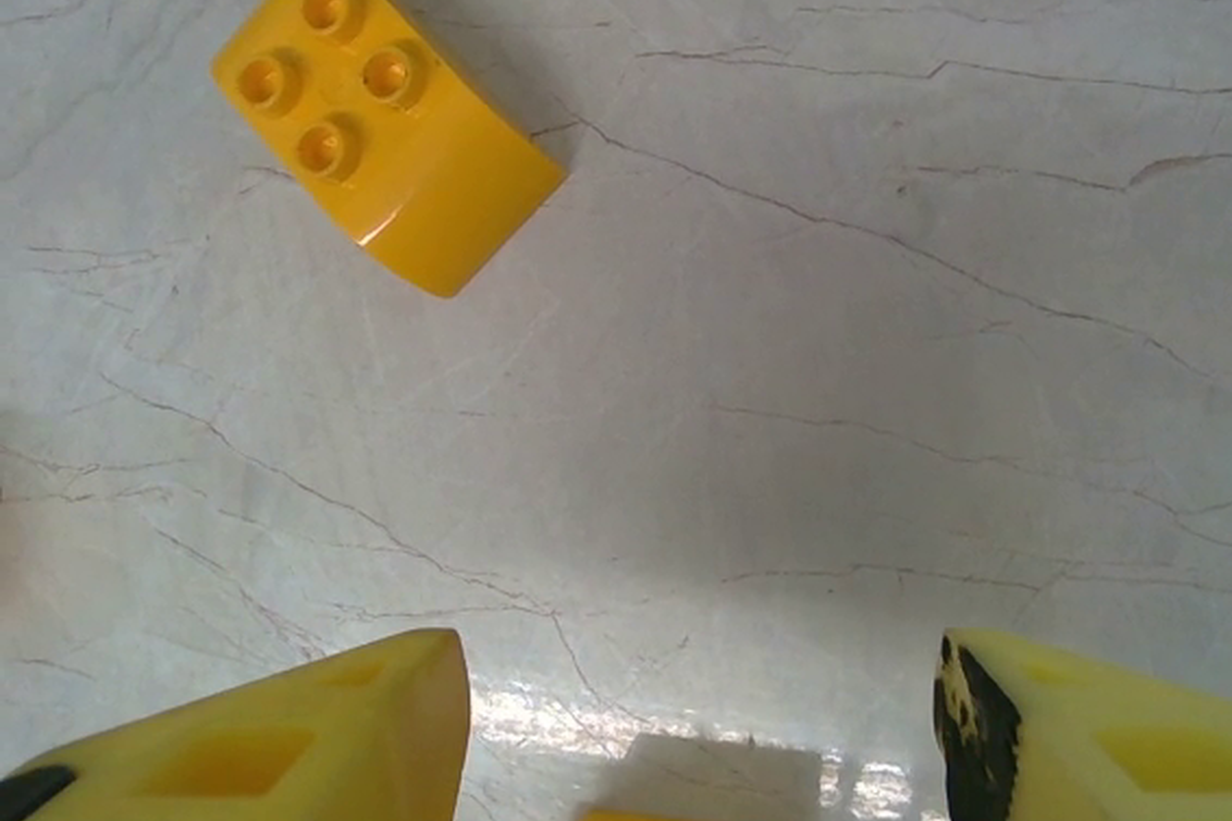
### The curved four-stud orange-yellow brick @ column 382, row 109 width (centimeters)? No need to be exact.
3 cm

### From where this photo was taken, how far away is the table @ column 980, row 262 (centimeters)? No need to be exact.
14 cm

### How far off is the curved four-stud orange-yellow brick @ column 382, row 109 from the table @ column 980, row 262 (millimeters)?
99 mm

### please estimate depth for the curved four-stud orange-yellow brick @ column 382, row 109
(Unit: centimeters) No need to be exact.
14 cm

